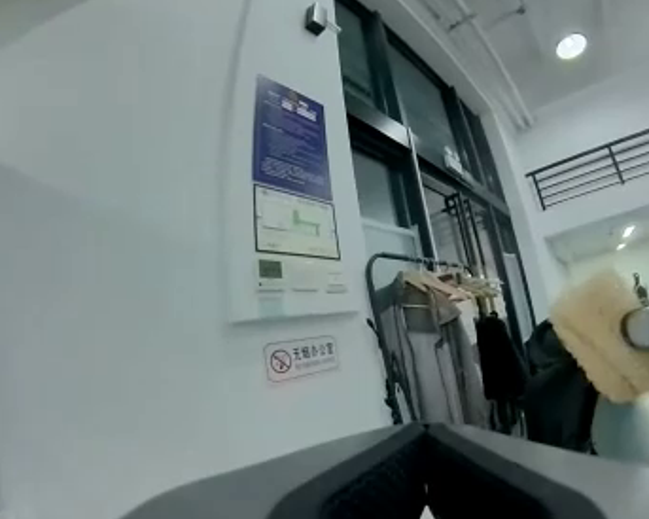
<question>Depth comparison between the sponge at (610, 338) and the point at (570, 107): which is farther?</question>
<answer>the point at (570, 107)</answer>
<question>Under 6 m from the camera, the point at (489, 163)? (Y/N)</question>
<answer>Y</answer>
<question>How far does the camera sit from the point at (275, 404)? Round it.</question>
<answer>0.7 m</answer>
<question>What depth would a depth sensor at the camera report for the point at (536, 415)? Round it.</question>
<answer>0.6 m</answer>
